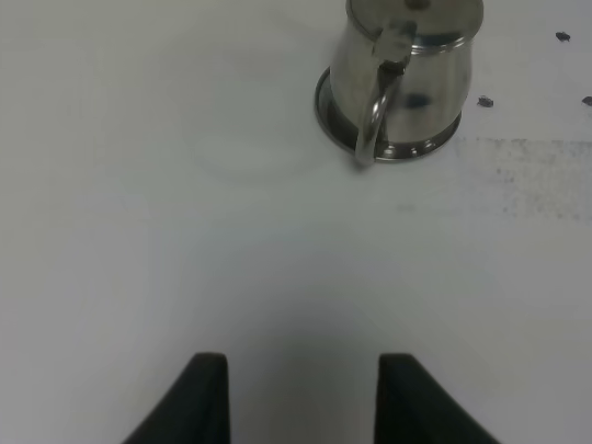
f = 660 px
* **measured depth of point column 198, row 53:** 18.3 inches
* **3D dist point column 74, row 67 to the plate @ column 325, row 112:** 6.9 inches
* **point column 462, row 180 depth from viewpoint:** 16.1 inches
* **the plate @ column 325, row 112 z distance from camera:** 16.8 inches
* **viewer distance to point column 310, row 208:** 15.4 inches
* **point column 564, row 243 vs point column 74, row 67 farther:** point column 74, row 67
